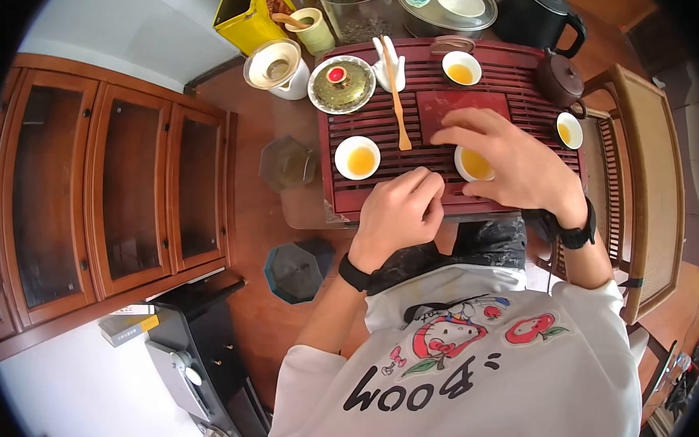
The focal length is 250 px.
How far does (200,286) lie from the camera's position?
1282 mm

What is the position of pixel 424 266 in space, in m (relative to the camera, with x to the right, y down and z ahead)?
(0.162, 0.103, 0.512)

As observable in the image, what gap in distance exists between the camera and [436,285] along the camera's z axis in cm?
42.8

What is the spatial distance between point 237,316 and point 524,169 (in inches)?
55.50

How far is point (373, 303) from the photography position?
20.25 inches

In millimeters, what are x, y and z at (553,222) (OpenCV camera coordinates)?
(233, 2, 211)

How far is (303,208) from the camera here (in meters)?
0.409

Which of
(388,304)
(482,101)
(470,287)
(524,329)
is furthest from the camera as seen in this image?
(388,304)

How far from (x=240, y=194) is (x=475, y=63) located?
1.194 m

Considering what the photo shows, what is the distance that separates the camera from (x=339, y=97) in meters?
0.266

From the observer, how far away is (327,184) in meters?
0.346

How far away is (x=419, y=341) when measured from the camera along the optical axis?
0.999 feet

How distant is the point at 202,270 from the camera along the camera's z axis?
1001 mm

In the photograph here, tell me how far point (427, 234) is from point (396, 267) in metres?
0.220

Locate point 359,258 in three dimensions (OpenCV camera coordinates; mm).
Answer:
(12, 52, 321)

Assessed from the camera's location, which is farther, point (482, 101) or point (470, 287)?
point (470, 287)

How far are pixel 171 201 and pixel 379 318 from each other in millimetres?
884

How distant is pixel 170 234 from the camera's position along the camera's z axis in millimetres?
794

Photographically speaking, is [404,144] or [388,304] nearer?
[404,144]

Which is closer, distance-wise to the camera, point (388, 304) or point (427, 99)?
point (427, 99)

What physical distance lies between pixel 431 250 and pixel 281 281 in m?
0.603

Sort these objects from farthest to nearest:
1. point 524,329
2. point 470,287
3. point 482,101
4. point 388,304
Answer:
point 388,304 → point 470,287 → point 482,101 → point 524,329

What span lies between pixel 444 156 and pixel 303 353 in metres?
0.351
